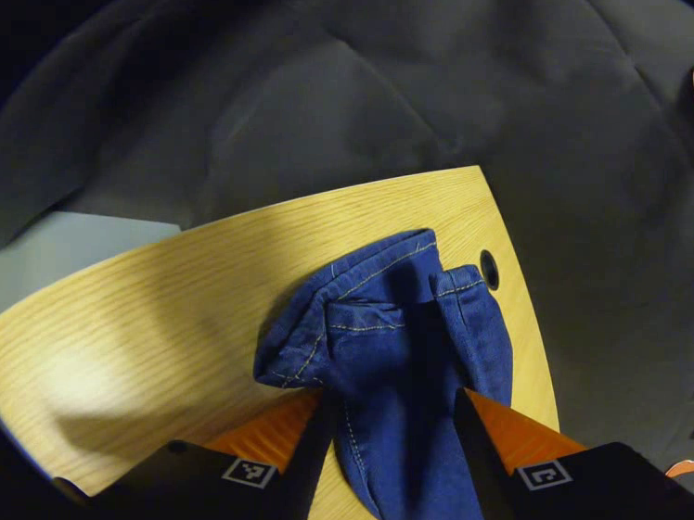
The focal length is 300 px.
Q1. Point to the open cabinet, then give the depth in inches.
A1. no open cabinet in view

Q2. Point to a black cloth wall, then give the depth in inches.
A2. column 378, row 80, 15.6in

